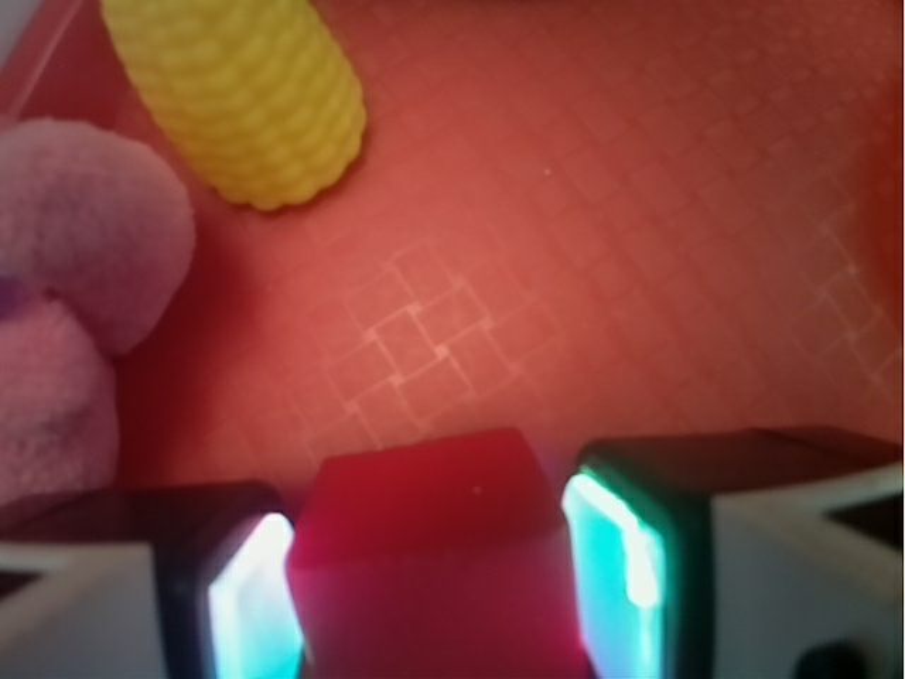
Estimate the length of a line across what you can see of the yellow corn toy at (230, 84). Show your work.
Actual size ≈ 2.8 cm
Endpoints: (161, 128), (324, 26)
Size in pixels = √((324 − 161)² + (128 − 26)²) = 192 px
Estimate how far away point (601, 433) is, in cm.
7.2
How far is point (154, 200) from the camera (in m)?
0.063
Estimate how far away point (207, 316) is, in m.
0.079
